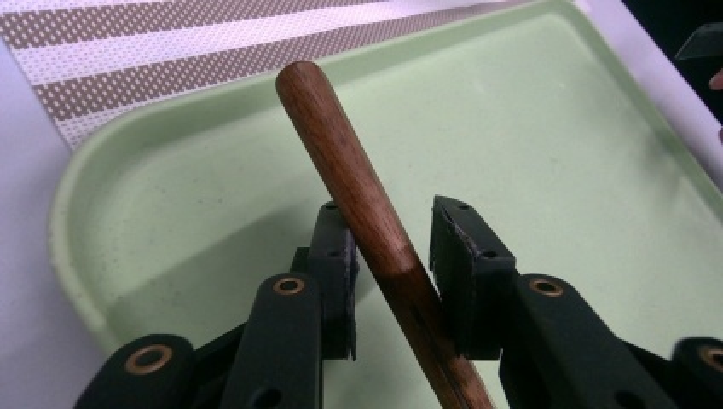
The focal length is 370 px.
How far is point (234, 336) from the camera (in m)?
0.07
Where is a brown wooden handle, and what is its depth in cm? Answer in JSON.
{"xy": [358, 171], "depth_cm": 7.7}
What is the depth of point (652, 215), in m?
0.25
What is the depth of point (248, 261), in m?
0.10
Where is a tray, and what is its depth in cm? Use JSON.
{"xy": [214, 212], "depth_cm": 10.4}
